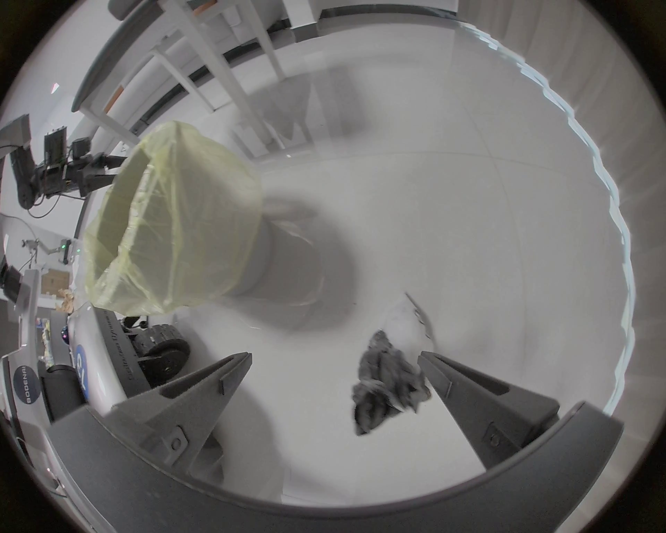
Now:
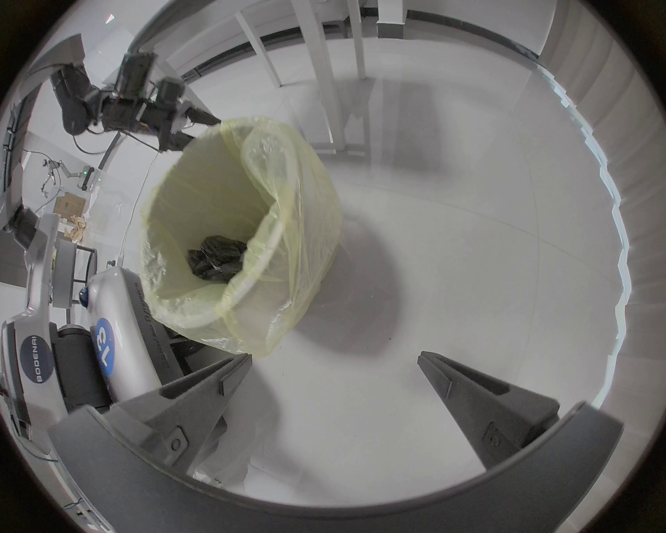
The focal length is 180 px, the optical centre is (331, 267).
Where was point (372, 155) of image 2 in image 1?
[299, 138]
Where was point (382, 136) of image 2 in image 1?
[305, 119]
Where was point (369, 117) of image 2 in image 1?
[292, 108]
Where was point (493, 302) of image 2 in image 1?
[463, 232]
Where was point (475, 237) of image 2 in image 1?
[419, 174]
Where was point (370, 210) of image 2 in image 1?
[303, 184]
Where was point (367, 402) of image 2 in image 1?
[355, 387]
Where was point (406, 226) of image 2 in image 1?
[341, 186]
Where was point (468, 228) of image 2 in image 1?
[408, 167]
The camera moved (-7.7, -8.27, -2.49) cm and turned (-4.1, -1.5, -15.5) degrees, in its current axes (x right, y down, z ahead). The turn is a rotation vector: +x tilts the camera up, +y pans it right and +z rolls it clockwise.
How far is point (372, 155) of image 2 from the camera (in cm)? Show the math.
Same point in image 1: (299, 138)
Lens distortion: too large to triangulate
Depth ≈ 37.3 cm
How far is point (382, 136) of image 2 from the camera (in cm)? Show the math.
Same point in image 1: (305, 119)
Lens distortion: too large to triangulate
Depth ≈ 37.7 cm
